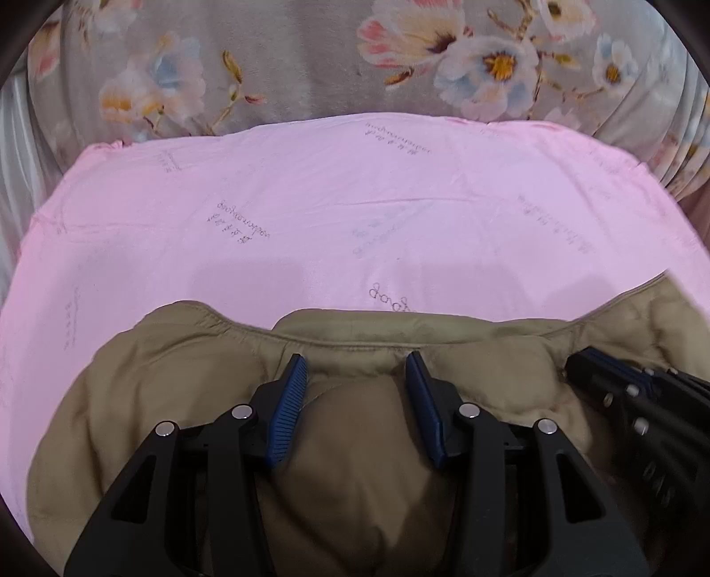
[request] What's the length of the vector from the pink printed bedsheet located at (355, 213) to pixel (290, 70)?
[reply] 31.8 centimeters
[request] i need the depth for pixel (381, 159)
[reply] 30.8 centimeters
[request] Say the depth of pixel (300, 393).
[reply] 10.4 centimeters
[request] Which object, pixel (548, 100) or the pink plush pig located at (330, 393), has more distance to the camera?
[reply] No pink plush pig in view, so I can't say.
